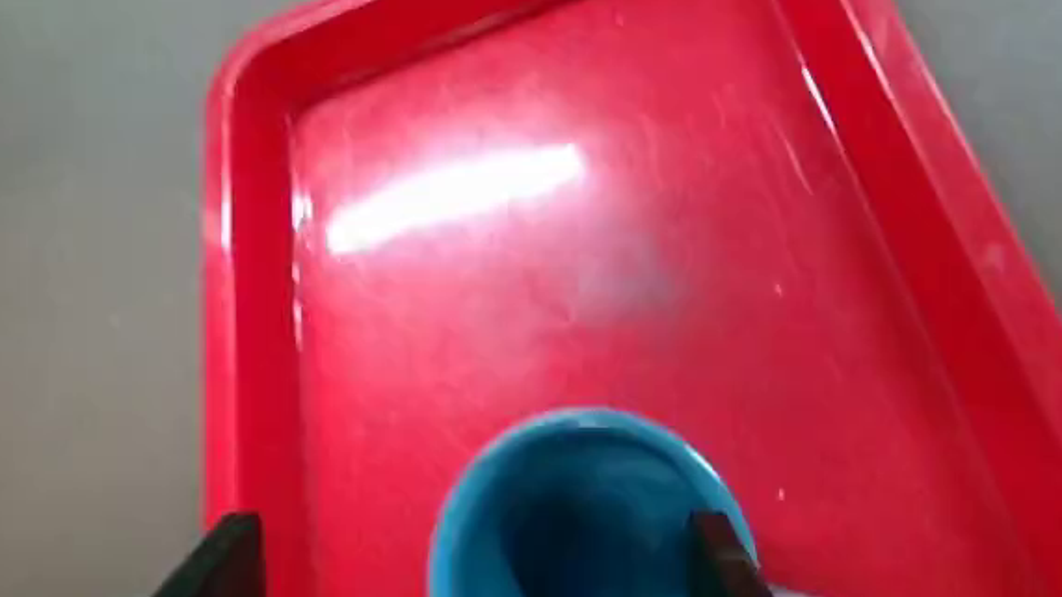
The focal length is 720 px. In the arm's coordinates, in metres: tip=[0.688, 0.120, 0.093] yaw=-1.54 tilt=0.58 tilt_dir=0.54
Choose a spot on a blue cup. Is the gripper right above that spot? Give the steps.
Blue cup: pixel (575, 570)
Spot straight below the gripper: (565, 528)
Error right in the image ≈ 0.001 m
Error up in the image ≈ -0.012 m
Image right, in the arm's axes = (cos(yaw), sin(yaw)) = (cos(-1.54), sin(-1.54)) = (0.031, -1.000)
Image up, in the arm's axes = (-sin(yaw), cos(yaw)) = (1.000, 0.031)
Move = error right × image right + error up × image up = 0.001 × (0.031, -1.000) + (-0.012) × (1.000, 0.031) = (-0.012, -0.001) m
New position = tip + move = (0.688, 0.120) + (-0.012, -0.001) = (0.676, 0.119) m
Distance to move = √((-0.012)² + (-0.001)²) = 0.012 m
Lined up (within 0.02 m)? 0.012 < 0.02, so yes
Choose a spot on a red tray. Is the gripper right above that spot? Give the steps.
Red tray: pixel (480, 263)
Spot straight below the gripper: (565, 528)
Error right in the image ≈ -0.035 m
Error up in the image ≈ 0.097 m
Image right, in the arm's axes = (cos(yaw), sin(yaw)) = (cos(-1.54), sin(-1.54)) = (0.031, -1.000)
Image up, in the arm's axes = (-sin(yaw), cos(yaw)) = (1.000, 0.031)
Move = error right × image right + error up × image up = -0.035 × (0.031, -1.000) + 0.097 × (1.000, 0.031) = (0.096, 0.038) m
New position = tip + move = (0.688, 0.120) + (0.096, 0.038) = (0.784, 0.158) m
Distance to move = √(0.096² + 0.038²) = 0.103 m
Lined up (within 0.02 m)? 0.103 ≥ 0.02, so no
